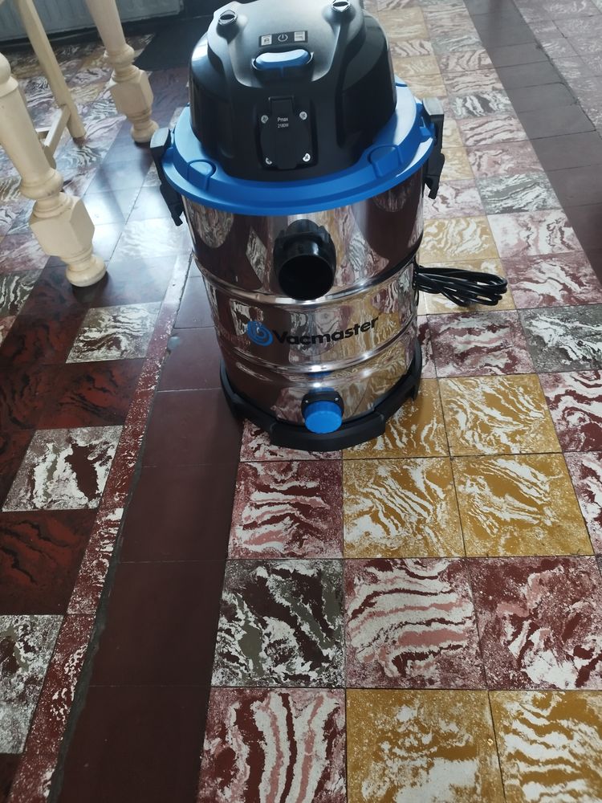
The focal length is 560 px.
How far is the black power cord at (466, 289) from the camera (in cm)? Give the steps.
Endpoints: (413, 279), (505, 293)
Physical span ≈ 18.3 cm
Span in the image = √((505 − 413)² + (293 − 279)²) = 93 px
Distance from the camera = focal length × physical span ÷ span in the image = 560 × 18.3 ÷ 93 = 110.2 cm
